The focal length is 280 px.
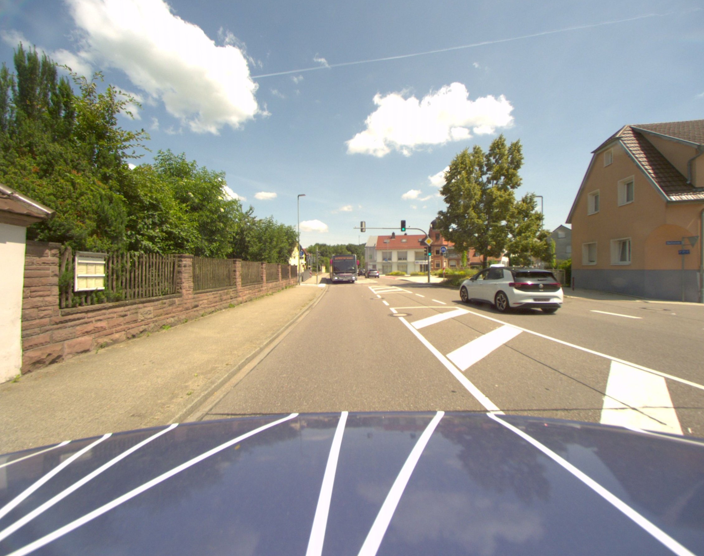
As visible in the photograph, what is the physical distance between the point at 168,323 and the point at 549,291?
10.2 m

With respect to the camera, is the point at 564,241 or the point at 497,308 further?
the point at 564,241

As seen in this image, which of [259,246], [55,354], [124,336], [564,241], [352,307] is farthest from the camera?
[564,241]

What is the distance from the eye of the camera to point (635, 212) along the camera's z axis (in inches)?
596

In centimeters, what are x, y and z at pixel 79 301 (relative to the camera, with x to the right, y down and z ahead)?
(-466, 39, 474)

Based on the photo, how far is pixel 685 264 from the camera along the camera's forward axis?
13.5 metres

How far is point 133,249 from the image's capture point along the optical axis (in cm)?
601

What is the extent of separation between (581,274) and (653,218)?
6.49 m

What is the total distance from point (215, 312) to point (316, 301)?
5.65m

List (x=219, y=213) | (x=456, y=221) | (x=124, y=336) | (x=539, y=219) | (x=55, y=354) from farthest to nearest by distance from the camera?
(x=456, y=221) > (x=539, y=219) > (x=219, y=213) > (x=124, y=336) > (x=55, y=354)

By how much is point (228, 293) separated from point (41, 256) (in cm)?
635

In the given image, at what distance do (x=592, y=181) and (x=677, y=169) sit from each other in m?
4.62

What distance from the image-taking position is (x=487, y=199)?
20.0 m

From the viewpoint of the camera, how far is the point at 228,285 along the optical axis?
35.2 feet

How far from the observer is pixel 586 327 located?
8114 mm

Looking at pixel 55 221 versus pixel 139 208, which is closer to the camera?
pixel 55 221

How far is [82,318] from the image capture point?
4686mm

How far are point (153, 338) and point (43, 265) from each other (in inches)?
111

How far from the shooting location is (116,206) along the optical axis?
5428 mm

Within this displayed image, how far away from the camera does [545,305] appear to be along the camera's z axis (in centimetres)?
810

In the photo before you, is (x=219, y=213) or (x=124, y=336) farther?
(x=219, y=213)

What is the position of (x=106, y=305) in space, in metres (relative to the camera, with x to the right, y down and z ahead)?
(-4.65, 0.51, 5.27)

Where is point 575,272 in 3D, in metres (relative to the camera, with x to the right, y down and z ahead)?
(15.84, -0.44, 20.55)
